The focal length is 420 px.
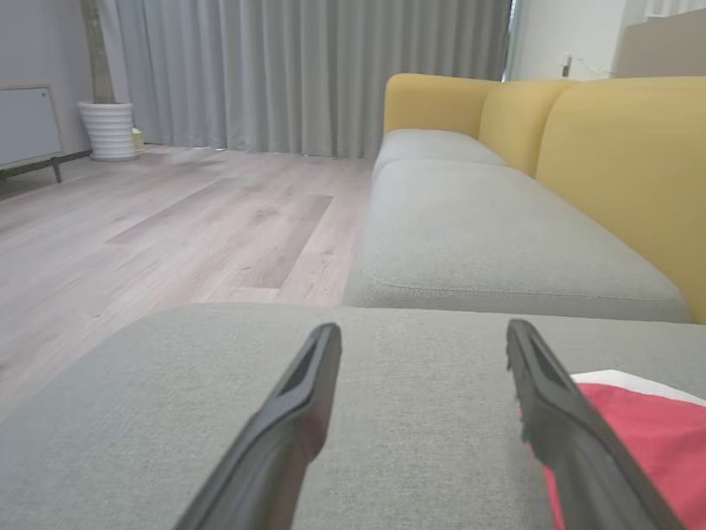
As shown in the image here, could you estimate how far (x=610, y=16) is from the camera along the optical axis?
163.6 centimetres

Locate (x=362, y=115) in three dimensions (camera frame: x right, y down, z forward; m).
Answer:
(0.088, -1.258, 3.670)

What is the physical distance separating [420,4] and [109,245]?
9.506 feet

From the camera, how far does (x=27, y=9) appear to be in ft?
8.85

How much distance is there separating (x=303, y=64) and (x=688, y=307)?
3510mm

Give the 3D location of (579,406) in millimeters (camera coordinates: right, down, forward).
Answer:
(41, 26, 70)

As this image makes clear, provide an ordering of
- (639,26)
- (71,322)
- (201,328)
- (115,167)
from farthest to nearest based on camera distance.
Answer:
(115,167) → (639,26) → (71,322) → (201,328)

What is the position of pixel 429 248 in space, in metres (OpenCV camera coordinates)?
(0.128, -0.028, 0.699)

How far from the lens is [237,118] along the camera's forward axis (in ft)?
12.42

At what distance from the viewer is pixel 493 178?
120.8 centimetres

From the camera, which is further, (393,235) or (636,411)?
(393,235)

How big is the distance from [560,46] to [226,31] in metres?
2.57

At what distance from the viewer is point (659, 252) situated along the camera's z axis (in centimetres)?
74.3

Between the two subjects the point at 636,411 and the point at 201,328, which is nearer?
the point at 636,411

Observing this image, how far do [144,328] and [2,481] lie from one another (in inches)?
7.79

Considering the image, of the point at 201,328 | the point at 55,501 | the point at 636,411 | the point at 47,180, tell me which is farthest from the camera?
the point at 47,180

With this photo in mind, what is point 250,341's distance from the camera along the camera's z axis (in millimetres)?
415

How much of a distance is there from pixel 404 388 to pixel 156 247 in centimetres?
155.0

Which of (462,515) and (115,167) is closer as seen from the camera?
(462,515)

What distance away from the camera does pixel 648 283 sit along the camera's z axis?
61.7 cm

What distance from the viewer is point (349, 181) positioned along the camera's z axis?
287.4 centimetres

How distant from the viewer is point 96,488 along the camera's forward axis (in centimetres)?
26.6

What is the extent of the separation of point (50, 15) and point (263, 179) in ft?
5.24
